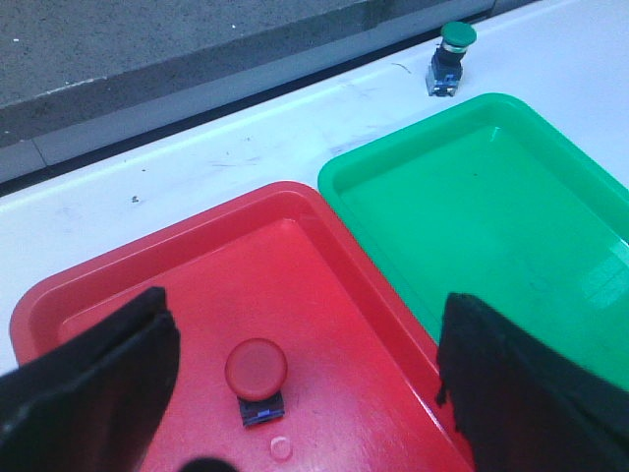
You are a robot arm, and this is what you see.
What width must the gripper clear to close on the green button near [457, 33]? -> The real width of the green button near [457, 33] is roughly 0.038 m.
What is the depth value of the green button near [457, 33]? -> The camera is separated from the green button near [457, 33] by 0.516 m.
